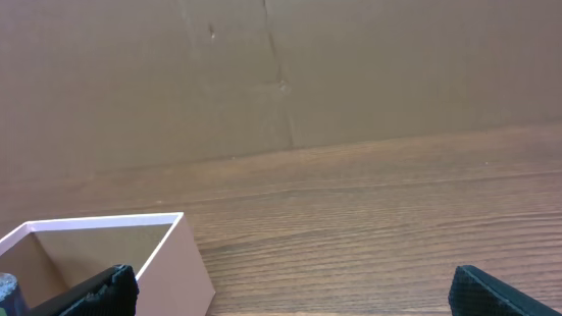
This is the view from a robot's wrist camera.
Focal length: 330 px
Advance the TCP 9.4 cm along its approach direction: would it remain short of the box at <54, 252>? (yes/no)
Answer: Yes.
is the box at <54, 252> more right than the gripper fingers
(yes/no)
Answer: No.
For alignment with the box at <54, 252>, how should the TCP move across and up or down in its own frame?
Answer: 25.2 cm to the left, 16.0 cm down.
